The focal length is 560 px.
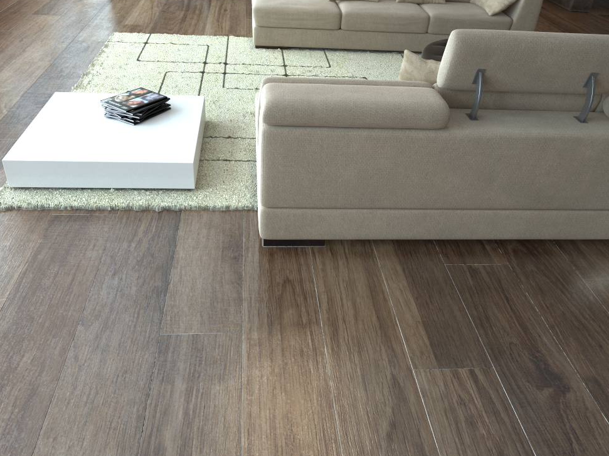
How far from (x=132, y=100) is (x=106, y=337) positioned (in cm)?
163

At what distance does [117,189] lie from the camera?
2.82 metres

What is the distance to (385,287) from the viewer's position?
92.2 inches

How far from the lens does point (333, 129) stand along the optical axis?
2222 millimetres

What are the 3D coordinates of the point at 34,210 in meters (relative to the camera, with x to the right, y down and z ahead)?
(-1.29, -0.09, 2.66)

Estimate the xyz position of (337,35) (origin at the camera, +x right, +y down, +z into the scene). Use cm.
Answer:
(30, -171, 492)

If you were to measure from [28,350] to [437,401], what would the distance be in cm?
141

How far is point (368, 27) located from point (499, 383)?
3.75m

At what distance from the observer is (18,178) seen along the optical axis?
8.94 feet

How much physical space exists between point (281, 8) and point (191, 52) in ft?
2.84

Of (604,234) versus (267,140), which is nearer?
(267,140)

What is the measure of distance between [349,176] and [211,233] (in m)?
0.71

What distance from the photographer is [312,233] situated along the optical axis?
248 centimetres

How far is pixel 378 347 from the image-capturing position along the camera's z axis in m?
2.05

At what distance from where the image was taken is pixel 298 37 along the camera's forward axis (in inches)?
193

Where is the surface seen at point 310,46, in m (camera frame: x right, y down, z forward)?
(0.05, -1.62, 4.96)

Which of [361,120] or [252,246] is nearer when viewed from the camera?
[361,120]

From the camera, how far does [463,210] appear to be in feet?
8.18

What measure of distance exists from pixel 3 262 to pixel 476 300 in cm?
197

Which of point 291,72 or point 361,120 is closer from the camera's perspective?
point 361,120

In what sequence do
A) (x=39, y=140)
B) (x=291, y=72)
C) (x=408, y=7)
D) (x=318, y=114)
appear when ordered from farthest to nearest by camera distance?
(x=408, y=7)
(x=291, y=72)
(x=39, y=140)
(x=318, y=114)

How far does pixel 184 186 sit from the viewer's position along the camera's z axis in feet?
9.27

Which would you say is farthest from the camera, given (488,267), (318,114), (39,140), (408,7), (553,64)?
(408,7)
